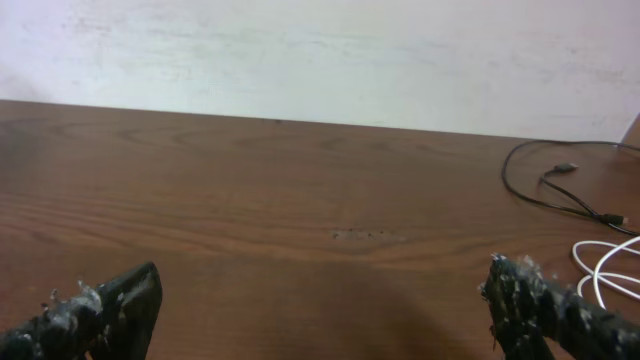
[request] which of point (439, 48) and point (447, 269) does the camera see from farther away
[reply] point (439, 48)
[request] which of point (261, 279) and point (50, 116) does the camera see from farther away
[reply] point (50, 116)
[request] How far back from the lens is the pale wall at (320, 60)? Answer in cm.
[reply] 55.7 centimeters
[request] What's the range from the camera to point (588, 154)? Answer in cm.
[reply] 56.7 centimeters
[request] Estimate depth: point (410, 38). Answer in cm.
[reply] 53.5 centimeters
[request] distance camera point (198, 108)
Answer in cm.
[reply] 60.7 centimeters
